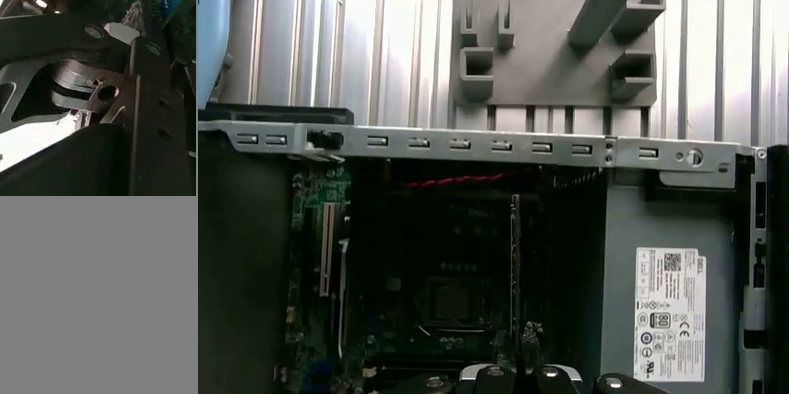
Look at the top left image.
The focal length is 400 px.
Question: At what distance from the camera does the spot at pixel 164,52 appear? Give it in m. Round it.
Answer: 0.13 meters.

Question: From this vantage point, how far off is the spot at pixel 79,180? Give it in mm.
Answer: 76 millimeters.

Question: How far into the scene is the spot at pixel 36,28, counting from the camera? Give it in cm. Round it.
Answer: 11 centimeters.

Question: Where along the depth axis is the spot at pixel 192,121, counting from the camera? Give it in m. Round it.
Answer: 0.11 meters.

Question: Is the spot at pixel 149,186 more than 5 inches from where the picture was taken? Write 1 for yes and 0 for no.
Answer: 0

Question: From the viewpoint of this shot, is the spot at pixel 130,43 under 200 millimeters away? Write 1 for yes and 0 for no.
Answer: 1

